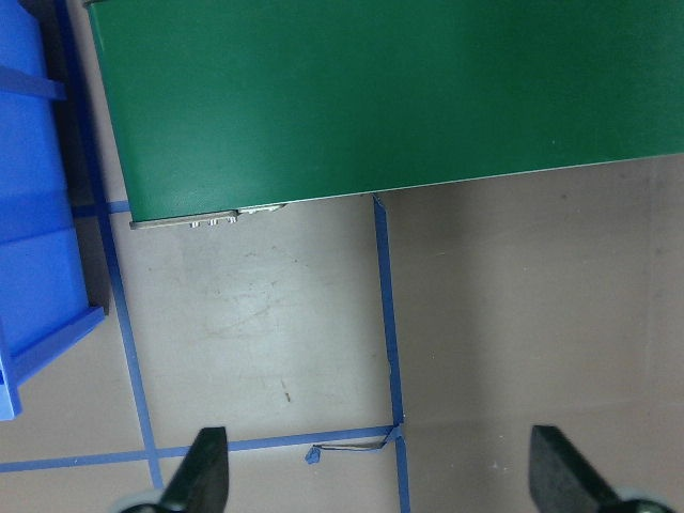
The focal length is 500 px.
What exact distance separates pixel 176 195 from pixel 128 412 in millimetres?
236

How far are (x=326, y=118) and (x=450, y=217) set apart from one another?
0.150 metres

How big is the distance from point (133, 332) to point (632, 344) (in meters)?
0.462

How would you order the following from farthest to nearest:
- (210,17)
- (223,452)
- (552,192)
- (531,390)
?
(531,390) > (552,192) > (210,17) > (223,452)

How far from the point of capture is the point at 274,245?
1.439ft

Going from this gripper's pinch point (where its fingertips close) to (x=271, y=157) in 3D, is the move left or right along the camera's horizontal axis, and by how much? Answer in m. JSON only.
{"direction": "left", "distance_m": 0.064}

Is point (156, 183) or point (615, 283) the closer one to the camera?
point (156, 183)

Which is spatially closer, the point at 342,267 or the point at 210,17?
the point at 210,17

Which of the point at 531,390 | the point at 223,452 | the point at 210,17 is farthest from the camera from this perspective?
the point at 531,390

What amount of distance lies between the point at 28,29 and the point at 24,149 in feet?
0.316

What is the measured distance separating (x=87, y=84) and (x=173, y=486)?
1.296 ft

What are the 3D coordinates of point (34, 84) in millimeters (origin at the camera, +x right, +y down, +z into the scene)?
(-229, -128, 364)

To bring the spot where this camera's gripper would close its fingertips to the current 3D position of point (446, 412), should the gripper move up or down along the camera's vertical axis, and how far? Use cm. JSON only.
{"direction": "down", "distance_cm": 8.9}

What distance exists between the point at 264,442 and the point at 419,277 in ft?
0.716

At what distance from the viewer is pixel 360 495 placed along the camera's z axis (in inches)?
19.29

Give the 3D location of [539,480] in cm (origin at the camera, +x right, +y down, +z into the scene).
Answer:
(5.4, 6.2, 13.9)

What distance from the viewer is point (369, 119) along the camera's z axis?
13.74 inches

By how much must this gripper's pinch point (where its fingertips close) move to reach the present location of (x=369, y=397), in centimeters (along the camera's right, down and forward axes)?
(1.1, 7.4, 30.9)

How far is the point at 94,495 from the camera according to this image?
48.6 centimetres

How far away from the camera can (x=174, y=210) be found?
36.0cm

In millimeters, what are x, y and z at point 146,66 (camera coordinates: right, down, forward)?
(-136, -132, 341)

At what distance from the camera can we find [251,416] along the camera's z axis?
47.2 cm

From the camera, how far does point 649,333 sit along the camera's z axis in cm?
46.0

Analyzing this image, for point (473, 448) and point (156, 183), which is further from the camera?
point (473, 448)

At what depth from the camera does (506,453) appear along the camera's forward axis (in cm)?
48.3

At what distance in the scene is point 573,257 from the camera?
0.444 metres

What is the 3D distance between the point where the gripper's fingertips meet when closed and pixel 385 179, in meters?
0.227
